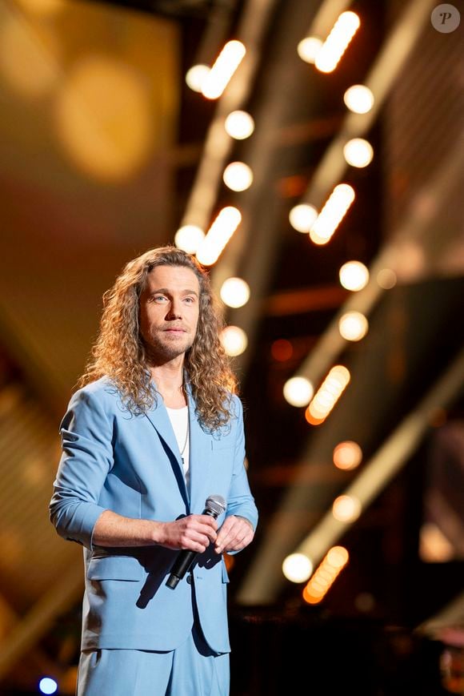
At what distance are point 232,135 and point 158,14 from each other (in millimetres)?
898

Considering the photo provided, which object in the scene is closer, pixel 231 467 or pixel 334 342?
pixel 231 467

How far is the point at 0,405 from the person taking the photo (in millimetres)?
10086

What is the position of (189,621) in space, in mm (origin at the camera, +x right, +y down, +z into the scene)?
(-67, 428, 3301)

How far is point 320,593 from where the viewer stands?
33.1 feet

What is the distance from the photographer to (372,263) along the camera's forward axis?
10.1 metres

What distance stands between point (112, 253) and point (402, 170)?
1.46m

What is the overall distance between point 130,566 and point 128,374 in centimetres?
36

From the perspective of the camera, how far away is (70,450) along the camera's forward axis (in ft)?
11.0

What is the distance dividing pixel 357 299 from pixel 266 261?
2.56 feet

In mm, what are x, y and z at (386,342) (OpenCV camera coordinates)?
(743, -27, 10094)

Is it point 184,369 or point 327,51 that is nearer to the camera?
point 184,369

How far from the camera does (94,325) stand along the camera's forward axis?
403 inches

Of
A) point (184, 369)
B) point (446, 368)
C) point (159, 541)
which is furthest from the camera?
point (446, 368)

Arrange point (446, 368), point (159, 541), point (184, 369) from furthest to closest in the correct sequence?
point (446, 368) → point (184, 369) → point (159, 541)

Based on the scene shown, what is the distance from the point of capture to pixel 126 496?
3.37 m

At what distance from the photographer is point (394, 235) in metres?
9.98

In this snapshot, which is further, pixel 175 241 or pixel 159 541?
pixel 175 241

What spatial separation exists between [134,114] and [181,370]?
709 cm

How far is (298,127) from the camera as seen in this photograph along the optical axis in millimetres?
10664

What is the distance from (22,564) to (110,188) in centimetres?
194

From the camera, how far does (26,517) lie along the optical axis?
9852 mm

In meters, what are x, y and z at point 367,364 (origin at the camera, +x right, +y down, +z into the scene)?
(0.65, 0.08, 10.12)
